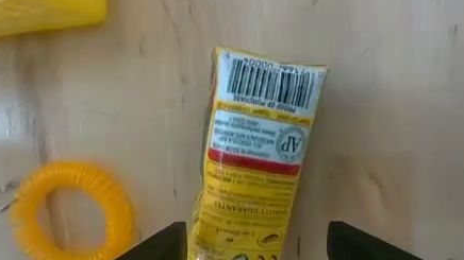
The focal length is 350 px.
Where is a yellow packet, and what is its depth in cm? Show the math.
Pixel: (265, 90)
Edges: (203, 184), (293, 201)
Span in the image = √((293 − 203)² + (201 − 184)²) = 92 px
True span ≈ 2.8 cm
Depth = focal length × true span ÷ span in the image = 350 × 2.8 ÷ 92 = 10.7 cm
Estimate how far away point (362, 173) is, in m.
0.116
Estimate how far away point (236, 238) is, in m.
0.105
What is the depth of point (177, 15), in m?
0.126
